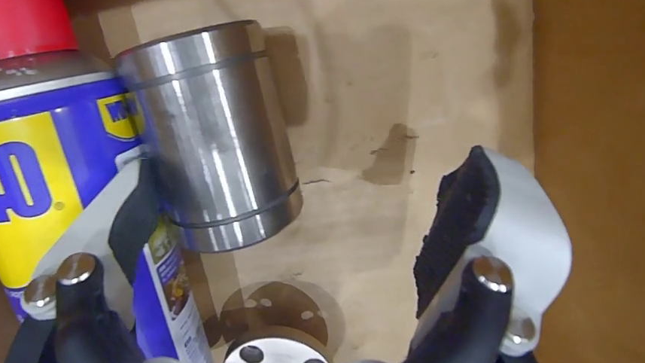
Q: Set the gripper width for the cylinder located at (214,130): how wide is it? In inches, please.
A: Measured across, the cylinder located at (214,130) comes to 1.8 inches.
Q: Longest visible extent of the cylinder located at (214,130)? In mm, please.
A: The estimate for the length of the cylinder located at (214,130) is 70 millimeters.
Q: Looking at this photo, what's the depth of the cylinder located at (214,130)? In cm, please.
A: Looking through the camera, the cylinder located at (214,130) is about 11.1 centimeters away.
